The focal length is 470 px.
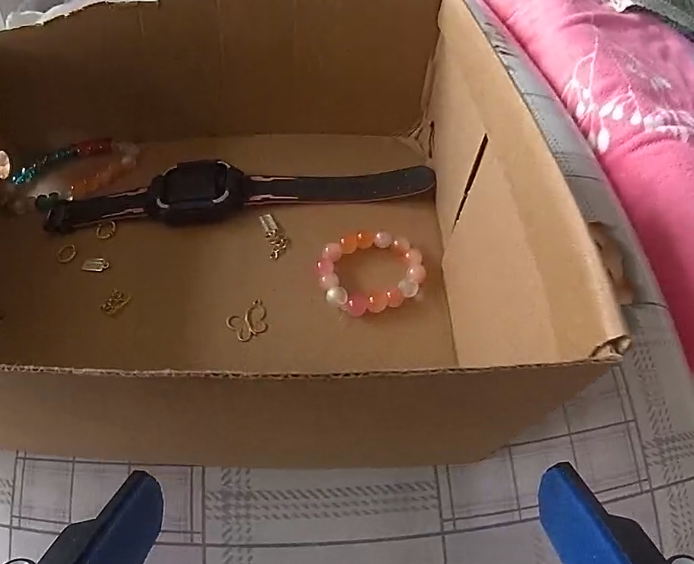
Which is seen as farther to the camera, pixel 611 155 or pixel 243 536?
pixel 611 155

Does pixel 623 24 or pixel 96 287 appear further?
pixel 623 24

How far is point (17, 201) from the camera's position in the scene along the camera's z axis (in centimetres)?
25.8

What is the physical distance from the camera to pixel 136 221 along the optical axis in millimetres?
254

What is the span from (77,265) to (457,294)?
0.207 m

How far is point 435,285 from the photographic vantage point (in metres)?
0.238

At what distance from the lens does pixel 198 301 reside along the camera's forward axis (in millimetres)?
226

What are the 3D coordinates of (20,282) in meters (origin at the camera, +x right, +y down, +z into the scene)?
(-0.192, -0.007, 0.228)

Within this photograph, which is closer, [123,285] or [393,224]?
[123,285]

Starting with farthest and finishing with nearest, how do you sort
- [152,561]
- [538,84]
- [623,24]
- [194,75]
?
[623,24], [538,84], [194,75], [152,561]

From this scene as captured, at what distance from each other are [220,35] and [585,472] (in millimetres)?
295

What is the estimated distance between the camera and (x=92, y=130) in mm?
280

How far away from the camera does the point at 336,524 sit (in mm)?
172

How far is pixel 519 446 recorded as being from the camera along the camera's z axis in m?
0.190

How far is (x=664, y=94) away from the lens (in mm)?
355

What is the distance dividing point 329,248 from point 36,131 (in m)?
0.233

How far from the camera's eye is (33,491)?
0.167 metres

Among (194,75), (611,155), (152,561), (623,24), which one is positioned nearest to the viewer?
(152,561)

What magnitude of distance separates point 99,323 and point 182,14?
17.6 cm

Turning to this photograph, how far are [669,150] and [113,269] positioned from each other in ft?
1.275

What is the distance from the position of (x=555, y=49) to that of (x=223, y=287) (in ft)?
1.260

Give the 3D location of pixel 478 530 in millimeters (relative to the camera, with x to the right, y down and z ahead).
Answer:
(56, 102, 170)

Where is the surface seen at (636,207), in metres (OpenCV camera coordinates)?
(0.199, -0.057, 0.279)
